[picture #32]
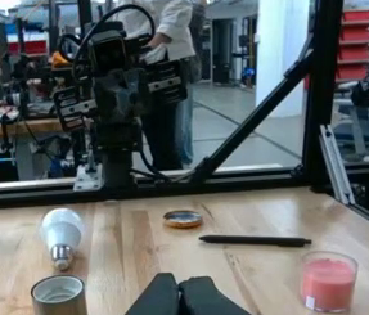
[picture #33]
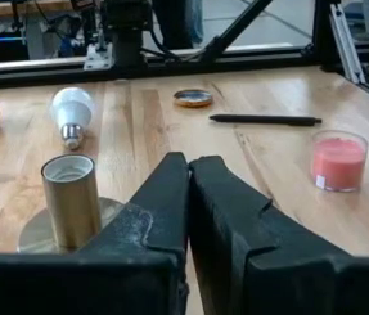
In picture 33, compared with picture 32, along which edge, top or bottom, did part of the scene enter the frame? bottom
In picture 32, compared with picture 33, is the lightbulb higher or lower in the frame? lower
